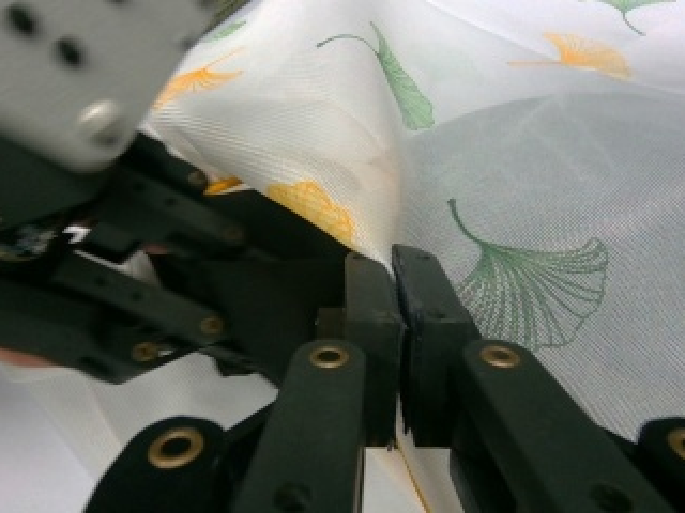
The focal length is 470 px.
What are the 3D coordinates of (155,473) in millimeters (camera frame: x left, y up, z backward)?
(22, -25, -53)

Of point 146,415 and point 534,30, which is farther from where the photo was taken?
point 534,30

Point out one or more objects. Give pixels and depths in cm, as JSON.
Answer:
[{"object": "leaf-print fabric", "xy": [579, 182], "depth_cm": 24.6}]

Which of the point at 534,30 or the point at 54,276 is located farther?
the point at 534,30

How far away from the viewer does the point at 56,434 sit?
20.5 centimetres

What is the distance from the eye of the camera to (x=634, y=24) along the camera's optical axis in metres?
0.295

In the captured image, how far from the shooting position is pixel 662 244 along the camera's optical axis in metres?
0.228

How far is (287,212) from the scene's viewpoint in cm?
16.1

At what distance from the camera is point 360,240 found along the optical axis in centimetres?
12.6

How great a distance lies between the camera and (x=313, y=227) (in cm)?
15.2

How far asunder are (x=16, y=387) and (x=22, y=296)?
0.458 ft

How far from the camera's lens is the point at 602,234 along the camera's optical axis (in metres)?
0.232

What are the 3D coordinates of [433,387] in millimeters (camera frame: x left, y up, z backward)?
(-16, -23, -80)

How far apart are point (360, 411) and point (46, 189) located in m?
0.074

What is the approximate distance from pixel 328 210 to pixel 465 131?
0.517 ft

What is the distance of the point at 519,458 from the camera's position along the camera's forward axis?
53 mm

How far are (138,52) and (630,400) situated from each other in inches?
8.70

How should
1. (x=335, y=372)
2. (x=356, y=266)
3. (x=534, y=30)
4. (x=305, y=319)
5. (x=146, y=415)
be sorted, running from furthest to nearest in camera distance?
(x=534, y=30) > (x=146, y=415) > (x=305, y=319) > (x=356, y=266) > (x=335, y=372)
